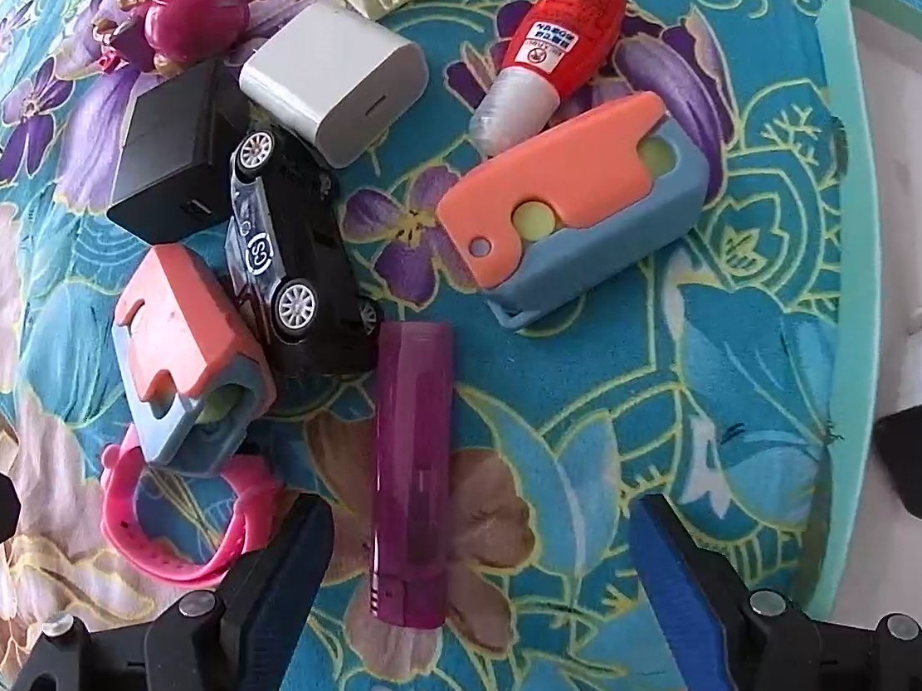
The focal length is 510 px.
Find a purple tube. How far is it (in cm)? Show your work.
Pixel: (412, 423)
Edges: (375, 473), (448, 476)
Size in the image = sqrt((448 - 375)^2 + (476 - 473)^2) = 73 px
Real size: about 1.8 cm
Distance = focal length * real size / size in the image = 510 * 1.8 / 73 = 12.6 cm
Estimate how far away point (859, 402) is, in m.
0.097
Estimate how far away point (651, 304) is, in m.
0.128
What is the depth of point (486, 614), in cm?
12.5
